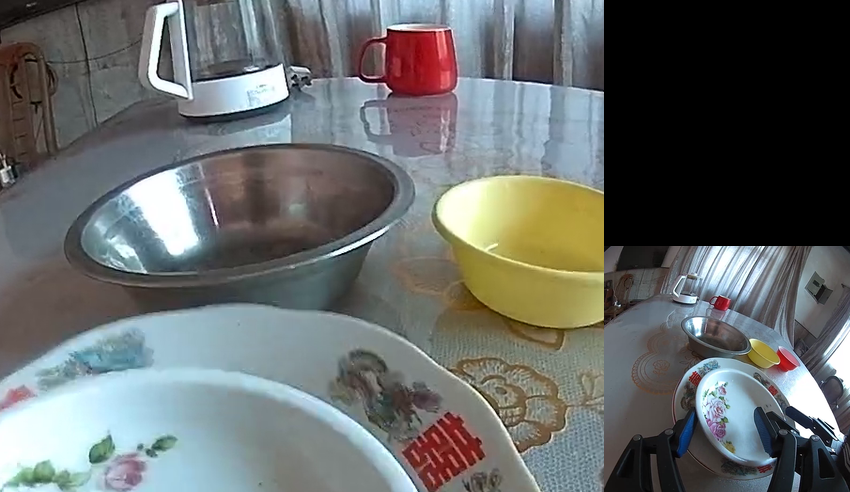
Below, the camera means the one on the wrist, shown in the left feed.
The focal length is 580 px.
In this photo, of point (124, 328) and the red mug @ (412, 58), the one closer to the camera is point (124, 328).
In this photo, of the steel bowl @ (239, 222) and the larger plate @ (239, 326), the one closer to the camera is the larger plate.
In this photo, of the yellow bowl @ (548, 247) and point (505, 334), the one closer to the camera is point (505, 334).
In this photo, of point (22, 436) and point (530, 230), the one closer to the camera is point (22, 436).
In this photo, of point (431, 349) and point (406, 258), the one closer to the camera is point (431, 349).
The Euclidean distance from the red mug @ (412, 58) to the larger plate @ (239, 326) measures 551 mm.
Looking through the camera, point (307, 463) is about 150 mm away.
